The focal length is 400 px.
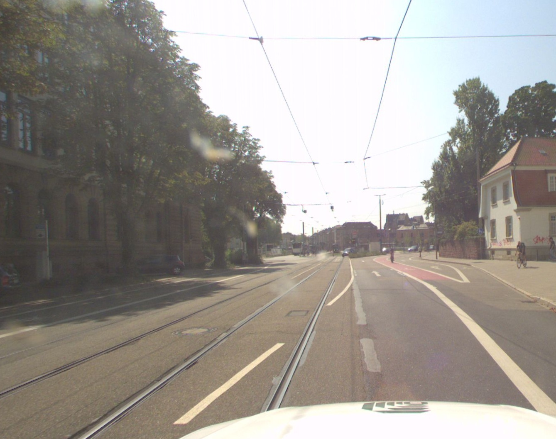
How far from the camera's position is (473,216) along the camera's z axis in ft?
148

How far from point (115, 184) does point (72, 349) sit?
56.8 feet

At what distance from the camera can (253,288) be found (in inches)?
651

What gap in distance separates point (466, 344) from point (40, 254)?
22974mm

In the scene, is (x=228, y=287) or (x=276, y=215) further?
(x=276, y=215)

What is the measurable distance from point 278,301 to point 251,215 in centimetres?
3920

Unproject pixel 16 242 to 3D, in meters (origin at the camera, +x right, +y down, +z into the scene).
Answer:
(-13.35, 1.40, 26.44)

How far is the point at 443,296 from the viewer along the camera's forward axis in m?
11.8

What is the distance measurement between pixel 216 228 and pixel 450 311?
1322 inches

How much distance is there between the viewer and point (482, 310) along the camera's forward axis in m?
9.06

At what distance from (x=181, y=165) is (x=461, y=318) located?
19.0 m

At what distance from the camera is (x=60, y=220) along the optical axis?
97.8ft

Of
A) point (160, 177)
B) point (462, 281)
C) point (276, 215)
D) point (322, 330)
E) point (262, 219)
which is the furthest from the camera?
point (276, 215)

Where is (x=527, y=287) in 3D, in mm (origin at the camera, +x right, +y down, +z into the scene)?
(9277, 2480, 13122)

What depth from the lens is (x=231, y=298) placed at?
1318 cm

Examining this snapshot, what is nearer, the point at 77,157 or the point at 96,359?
the point at 96,359

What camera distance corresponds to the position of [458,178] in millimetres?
48679

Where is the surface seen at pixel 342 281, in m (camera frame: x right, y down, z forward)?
(3.00, 2.75, 17.98)

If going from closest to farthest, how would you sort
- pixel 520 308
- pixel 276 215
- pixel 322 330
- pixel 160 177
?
pixel 322 330 < pixel 520 308 < pixel 160 177 < pixel 276 215

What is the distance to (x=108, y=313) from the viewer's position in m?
11.7

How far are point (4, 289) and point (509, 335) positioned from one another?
52.8 ft

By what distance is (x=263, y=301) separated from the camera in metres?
11.9

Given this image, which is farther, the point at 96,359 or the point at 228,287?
the point at 228,287
